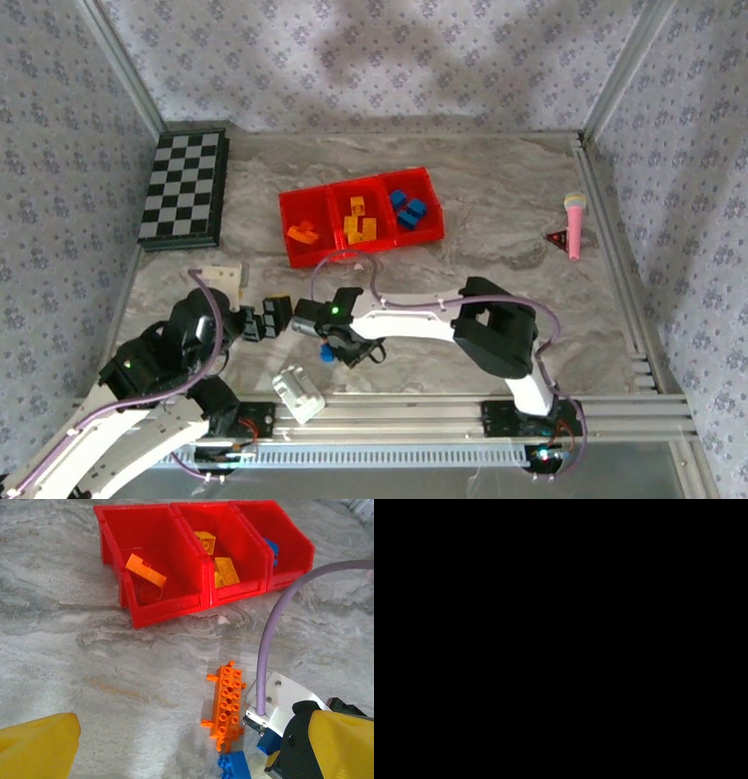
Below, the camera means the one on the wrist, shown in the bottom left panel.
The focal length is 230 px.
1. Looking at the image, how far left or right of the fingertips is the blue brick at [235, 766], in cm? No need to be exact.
5 cm right
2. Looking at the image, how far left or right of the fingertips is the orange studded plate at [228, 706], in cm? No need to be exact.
5 cm right
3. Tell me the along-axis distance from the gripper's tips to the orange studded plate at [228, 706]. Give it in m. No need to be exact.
0.17 m
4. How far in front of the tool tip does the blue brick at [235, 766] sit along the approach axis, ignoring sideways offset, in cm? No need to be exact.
10 cm
